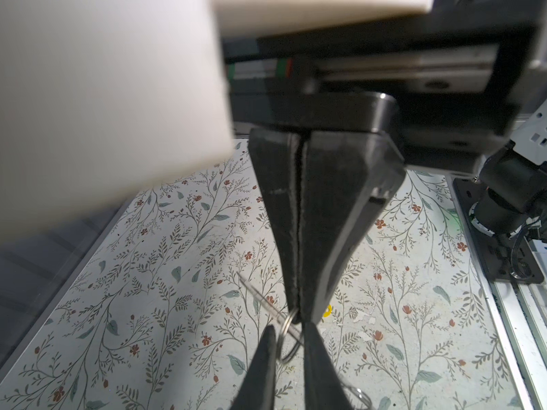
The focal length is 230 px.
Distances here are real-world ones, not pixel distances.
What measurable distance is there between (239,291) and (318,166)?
364 mm

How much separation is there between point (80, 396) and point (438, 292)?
53.6cm

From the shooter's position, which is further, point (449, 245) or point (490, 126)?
point (449, 245)

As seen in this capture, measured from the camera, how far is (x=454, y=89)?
0.056m

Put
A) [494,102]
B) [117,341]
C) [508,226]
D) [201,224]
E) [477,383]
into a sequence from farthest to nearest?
[201,224], [117,341], [508,226], [477,383], [494,102]

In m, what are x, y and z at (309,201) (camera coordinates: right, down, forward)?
(0.012, -0.001, 0.072)

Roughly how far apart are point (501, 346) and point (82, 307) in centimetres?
65.1

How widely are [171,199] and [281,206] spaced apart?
54.0cm

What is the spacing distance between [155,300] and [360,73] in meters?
0.457

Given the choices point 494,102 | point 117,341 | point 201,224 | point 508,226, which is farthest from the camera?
point 201,224

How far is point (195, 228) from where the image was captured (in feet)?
1.629

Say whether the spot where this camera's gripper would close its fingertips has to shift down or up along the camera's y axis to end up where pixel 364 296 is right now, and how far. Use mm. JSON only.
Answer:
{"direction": "down", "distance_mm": 81}

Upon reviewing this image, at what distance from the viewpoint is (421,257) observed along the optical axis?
36.4cm

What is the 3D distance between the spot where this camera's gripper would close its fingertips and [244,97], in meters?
0.088

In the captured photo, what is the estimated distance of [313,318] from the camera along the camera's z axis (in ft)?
0.306

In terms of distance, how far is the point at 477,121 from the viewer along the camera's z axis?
0.199ft

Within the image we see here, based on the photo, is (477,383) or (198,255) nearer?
(477,383)

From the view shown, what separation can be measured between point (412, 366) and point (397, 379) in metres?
0.025

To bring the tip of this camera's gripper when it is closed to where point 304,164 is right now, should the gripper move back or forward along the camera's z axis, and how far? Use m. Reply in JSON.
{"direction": "back", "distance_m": 0.024}

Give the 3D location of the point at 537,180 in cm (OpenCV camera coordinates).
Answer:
(31.5, -2.7, 25.3)

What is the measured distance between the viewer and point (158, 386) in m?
0.332

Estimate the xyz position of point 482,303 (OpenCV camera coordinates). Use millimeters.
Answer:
(298, 132, 308)

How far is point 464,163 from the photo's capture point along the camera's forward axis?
0.270 feet

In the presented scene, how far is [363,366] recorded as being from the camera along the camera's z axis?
295 mm

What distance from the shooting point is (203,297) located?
39.8cm

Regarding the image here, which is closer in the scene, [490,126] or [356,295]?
[490,126]

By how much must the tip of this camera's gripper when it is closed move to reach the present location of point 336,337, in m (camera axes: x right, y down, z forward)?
(0.085, 0.125, 0.229)
